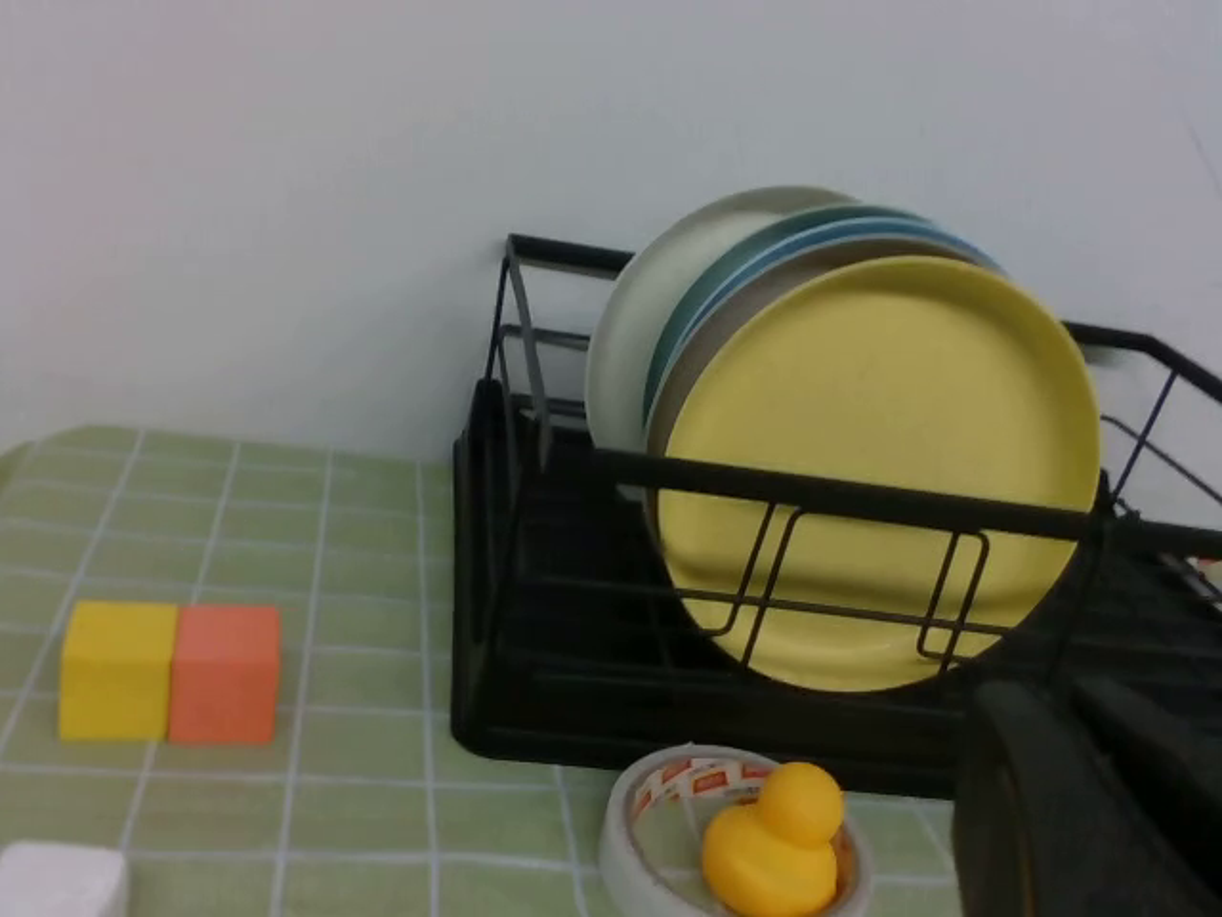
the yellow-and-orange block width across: 49 millimetres
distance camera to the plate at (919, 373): 511 millimetres
